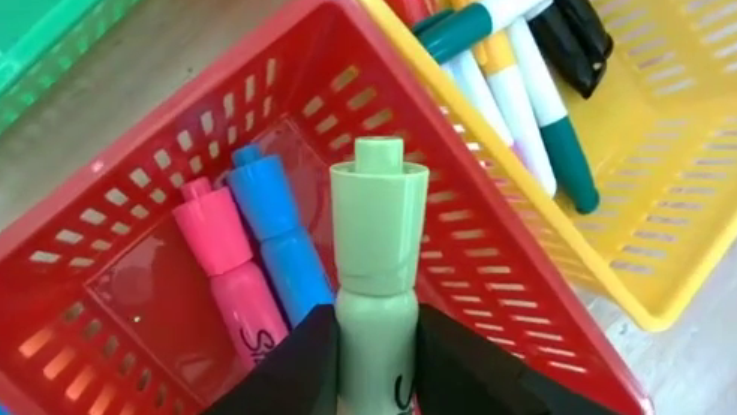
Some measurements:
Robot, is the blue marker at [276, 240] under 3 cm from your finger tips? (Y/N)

N

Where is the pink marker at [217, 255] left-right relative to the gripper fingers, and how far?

Best guess: 1.7 in to the left.

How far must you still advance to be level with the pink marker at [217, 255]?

1.5 in more.

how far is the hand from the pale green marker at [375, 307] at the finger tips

1.0 in away.

